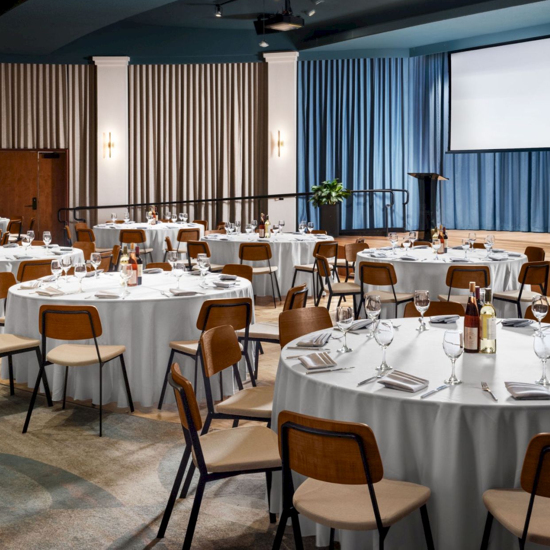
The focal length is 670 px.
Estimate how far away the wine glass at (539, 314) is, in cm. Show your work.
Edges: (543, 295), (535, 332)
Real size ≈ 18.4 cm
Size in the image = √((543 − 535)² + (332 − 295)²) = 38 px
Distance = focal length × real size ÷ size in the image = 670 × 18.4 ÷ 38 = 324.4 cm
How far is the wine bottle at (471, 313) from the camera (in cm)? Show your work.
Edges: (471, 281), (471, 352)
Real size ≈ 33.2 cm
Size in the image = 352 − 281 = 71 px
Distance = focal length × real size ÷ size in the image = 670 × 33.2 ÷ 71 = 313.3 cm
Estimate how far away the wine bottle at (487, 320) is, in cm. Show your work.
Edges: (488, 287), (488, 353)
Real size ≈ 31.0 cm
Size in the image = 353 − 287 = 66 px
Distance = focal length × real size ÷ size in the image = 670 × 31.0 ÷ 66 = 314.7 cm
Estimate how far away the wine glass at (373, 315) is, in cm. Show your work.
Edges: (367, 293), (372, 337)
Real size ≈ 20.8 cm
Size in the image = √((372 − 367)² + (337 − 293)²) = 44 px
Distance = focal length × real size ÷ size in the image = 670 × 20.8 ÷ 44 = 316.7 cm
